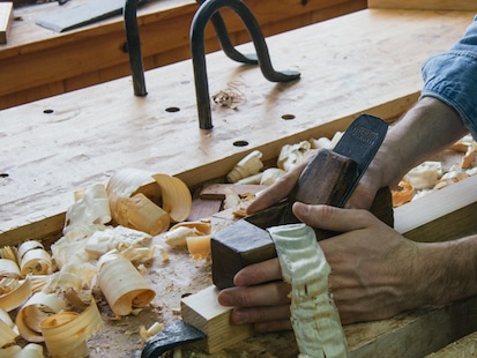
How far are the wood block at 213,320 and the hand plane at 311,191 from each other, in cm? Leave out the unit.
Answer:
15.8
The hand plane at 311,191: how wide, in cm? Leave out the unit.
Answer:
5.4
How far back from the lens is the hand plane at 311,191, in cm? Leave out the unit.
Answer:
115.7
